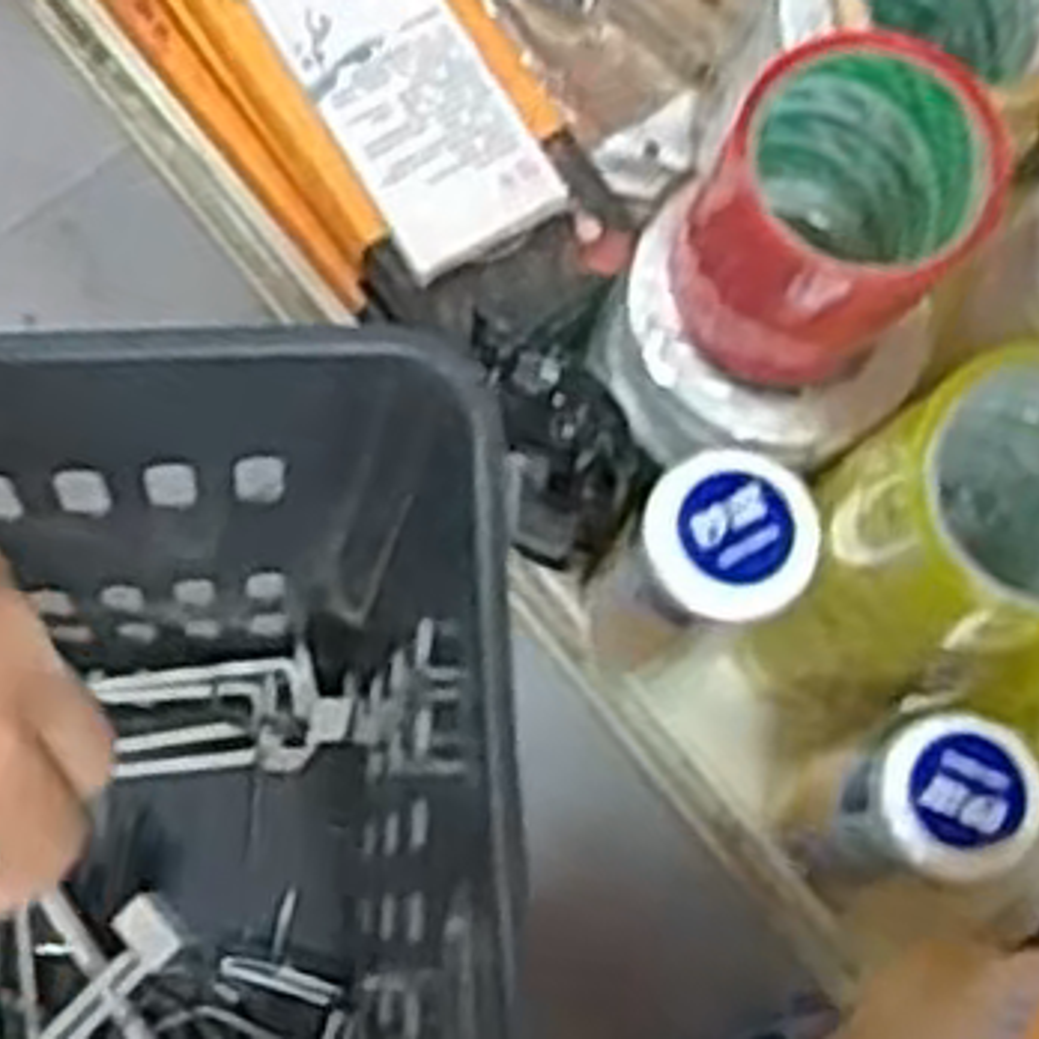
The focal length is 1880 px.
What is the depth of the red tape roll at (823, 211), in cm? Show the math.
Edges: (686, 335), (967, 67)
Actual size ≈ 14.0 cm
Apparent size = √((967 - 686)² + (335 - 67)²) = 388 px
Distance from the camera = focal length · actual size / apparent size = 1880 · 14.0 / 388 = 67.8 cm
